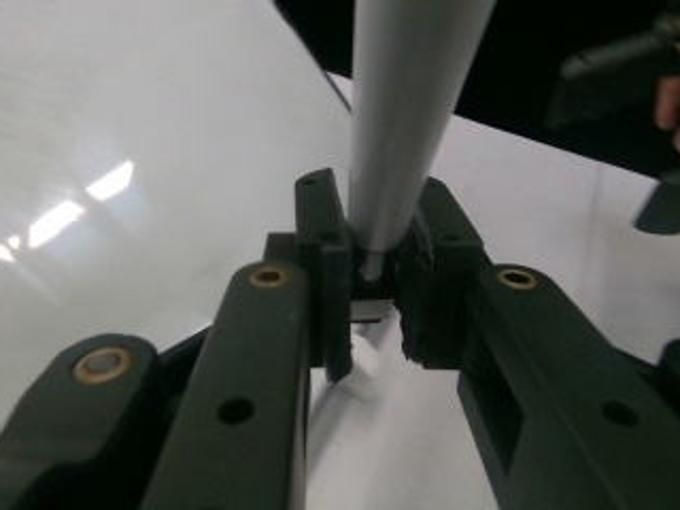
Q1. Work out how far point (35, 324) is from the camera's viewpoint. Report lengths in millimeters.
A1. 132 millimeters

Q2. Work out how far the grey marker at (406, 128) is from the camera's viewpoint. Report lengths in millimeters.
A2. 60 millimeters

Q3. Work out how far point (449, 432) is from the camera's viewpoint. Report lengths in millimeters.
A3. 222 millimeters

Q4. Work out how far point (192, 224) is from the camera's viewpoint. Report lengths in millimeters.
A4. 177 millimeters

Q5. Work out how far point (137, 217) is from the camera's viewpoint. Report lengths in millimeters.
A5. 162 millimeters

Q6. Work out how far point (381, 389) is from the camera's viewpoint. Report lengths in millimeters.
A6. 233 millimeters

